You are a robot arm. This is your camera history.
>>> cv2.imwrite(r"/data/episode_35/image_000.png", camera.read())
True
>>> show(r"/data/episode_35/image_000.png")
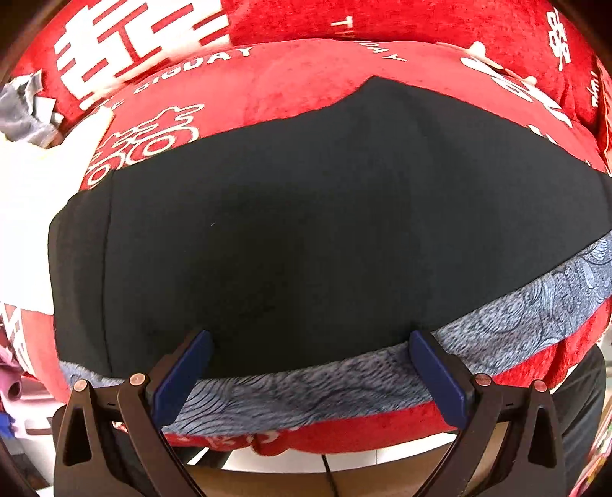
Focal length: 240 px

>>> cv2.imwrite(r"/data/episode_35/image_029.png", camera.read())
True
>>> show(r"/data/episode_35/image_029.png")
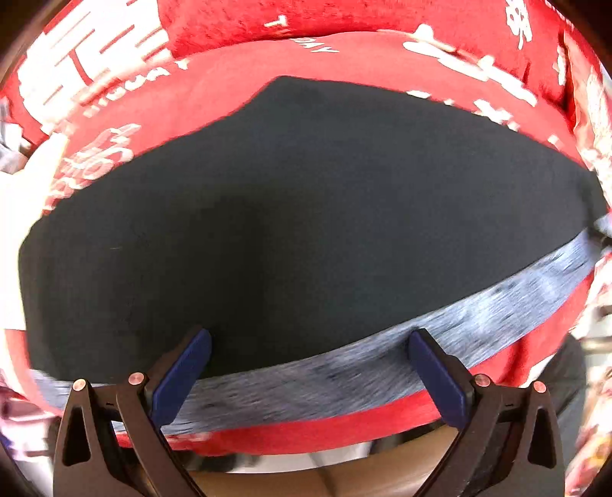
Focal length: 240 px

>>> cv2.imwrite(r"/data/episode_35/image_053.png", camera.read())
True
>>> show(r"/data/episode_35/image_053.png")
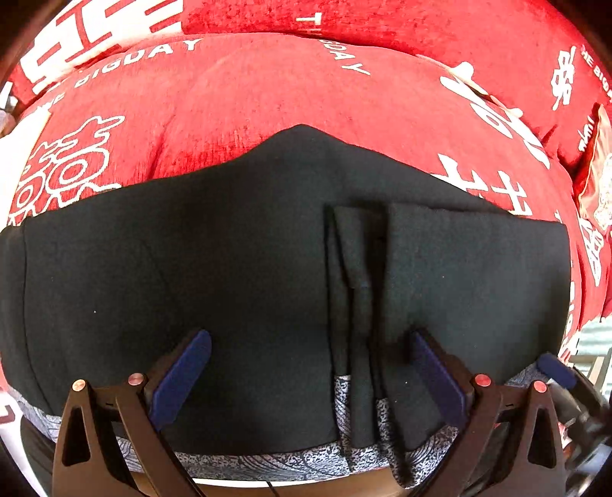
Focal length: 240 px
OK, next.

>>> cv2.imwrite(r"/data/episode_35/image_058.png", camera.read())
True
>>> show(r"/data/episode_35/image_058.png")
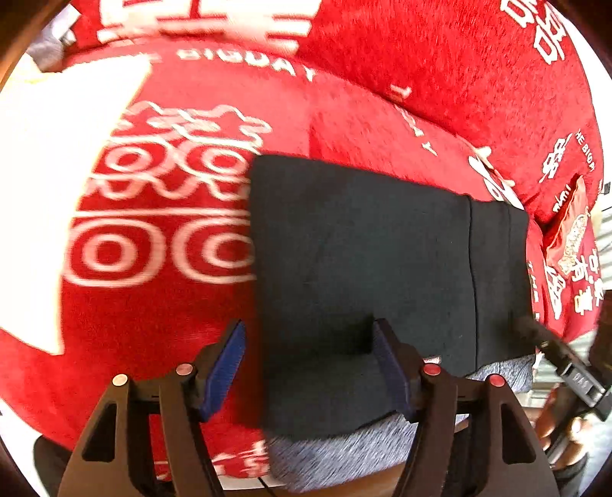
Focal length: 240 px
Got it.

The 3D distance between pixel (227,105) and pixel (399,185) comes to 18.2 cm.
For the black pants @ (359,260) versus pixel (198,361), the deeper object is the black pants @ (359,260).
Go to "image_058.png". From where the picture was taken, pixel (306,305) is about 12.2 cm away.
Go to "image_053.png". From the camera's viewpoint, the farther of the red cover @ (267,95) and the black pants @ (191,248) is the red cover.
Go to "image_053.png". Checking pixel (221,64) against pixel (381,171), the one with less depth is pixel (381,171).
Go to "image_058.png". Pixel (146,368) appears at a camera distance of 10.9 cm.
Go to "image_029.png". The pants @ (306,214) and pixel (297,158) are 3.4 cm apart.
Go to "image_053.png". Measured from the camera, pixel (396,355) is 10.2 cm away.
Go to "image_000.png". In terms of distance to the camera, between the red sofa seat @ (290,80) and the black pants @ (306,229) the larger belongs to the red sofa seat.
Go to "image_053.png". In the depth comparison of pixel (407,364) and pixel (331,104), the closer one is pixel (407,364).
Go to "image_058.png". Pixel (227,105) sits 19.2 cm from the camera.
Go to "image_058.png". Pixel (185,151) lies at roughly 15.6 cm from the camera.
